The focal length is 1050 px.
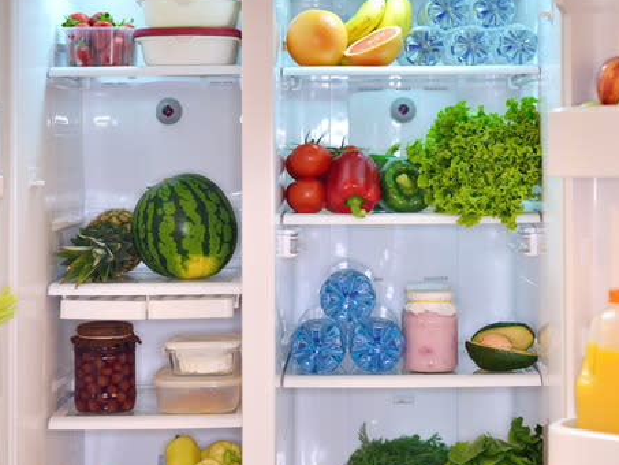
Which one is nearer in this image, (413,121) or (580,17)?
(580,17)

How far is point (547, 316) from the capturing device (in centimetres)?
257

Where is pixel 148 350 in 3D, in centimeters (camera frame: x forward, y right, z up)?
(301, -46, -34)

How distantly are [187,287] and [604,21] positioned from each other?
3.87 ft

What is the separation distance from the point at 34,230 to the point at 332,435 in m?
1.07

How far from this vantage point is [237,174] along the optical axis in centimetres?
301

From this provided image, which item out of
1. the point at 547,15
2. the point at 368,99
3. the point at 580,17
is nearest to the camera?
the point at 580,17

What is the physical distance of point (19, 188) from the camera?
2399 millimetres

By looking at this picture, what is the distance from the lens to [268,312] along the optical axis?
2.49 meters

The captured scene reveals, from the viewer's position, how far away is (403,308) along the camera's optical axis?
2893mm

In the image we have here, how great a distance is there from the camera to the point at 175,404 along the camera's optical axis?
2.66 metres

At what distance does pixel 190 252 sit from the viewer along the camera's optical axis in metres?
2.68

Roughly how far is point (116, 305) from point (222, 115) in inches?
26.6

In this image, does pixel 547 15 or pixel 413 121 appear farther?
pixel 413 121

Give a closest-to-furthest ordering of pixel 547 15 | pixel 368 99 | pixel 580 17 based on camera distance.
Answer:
pixel 580 17 → pixel 547 15 → pixel 368 99

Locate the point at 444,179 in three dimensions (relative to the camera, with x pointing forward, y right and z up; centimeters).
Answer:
(261, 34, 13)

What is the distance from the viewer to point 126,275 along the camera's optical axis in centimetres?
284

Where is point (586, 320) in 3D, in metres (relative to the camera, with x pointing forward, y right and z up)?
(2.10, 0.55, -0.18)

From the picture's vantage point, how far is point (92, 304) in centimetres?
264

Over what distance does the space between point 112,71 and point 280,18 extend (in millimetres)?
448

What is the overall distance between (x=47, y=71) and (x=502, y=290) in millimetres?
1379

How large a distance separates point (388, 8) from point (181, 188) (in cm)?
73

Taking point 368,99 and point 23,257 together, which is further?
point 368,99
